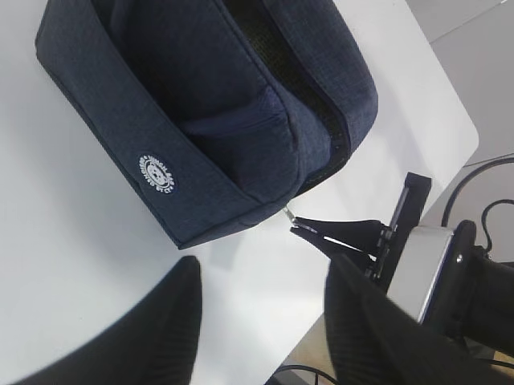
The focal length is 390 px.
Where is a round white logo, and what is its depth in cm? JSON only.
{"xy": [156, 174], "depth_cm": 30.9}
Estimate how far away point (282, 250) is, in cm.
44.6
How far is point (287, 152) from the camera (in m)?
0.234
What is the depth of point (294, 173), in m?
0.244
